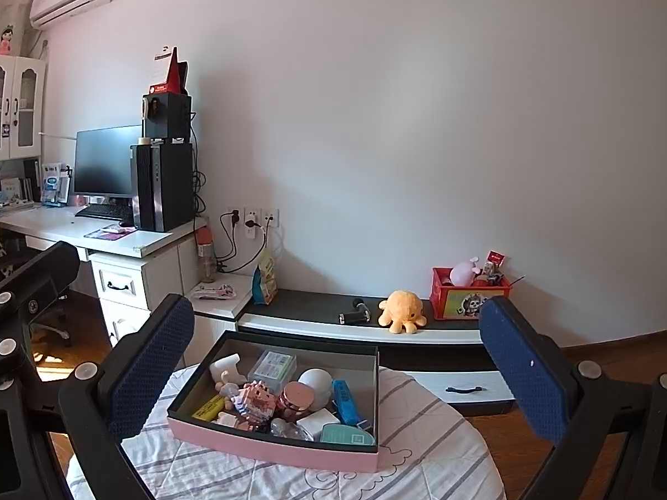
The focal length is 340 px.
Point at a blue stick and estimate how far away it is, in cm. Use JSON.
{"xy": [345, 402], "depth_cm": 43.2}
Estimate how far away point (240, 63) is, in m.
1.471
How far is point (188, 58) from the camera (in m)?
1.496
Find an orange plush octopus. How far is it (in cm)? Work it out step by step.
Location: (400, 310)
Opposite edges: (380, 312), (423, 312)
Apparent span = 423 - 380 = 43 px
True span ≈ 16.8 cm
Distance = focal length × true span / apparent span = 340 × 16.8 / 43 = 132.8 cm
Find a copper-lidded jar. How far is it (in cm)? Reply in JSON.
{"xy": [297, 394], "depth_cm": 41.1}
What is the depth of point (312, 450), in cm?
32.9
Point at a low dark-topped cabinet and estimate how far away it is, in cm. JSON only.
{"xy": [308, 307], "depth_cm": 141.1}
